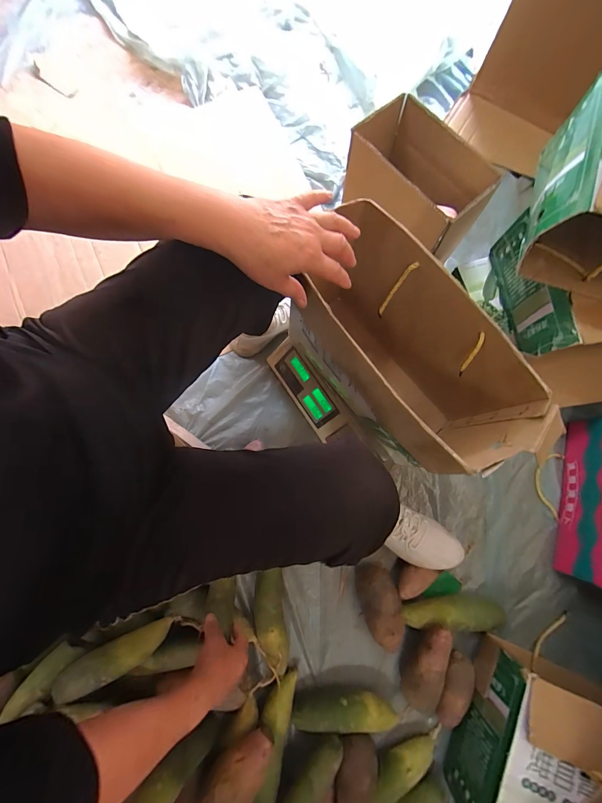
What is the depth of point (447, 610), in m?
0.598
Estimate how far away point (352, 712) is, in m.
0.569
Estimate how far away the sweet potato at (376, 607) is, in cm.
61.9
